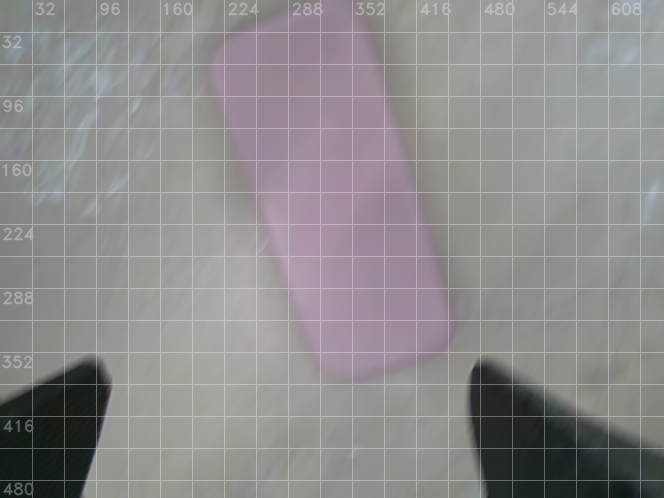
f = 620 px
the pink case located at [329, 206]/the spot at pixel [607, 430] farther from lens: the pink case located at [329, 206]
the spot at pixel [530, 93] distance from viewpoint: 11.2 inches
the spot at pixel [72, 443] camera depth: 4.9 inches
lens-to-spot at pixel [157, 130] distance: 11.4 inches
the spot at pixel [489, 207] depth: 11.7 inches
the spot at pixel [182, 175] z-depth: 11.6 inches
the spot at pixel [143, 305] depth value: 12.2 inches
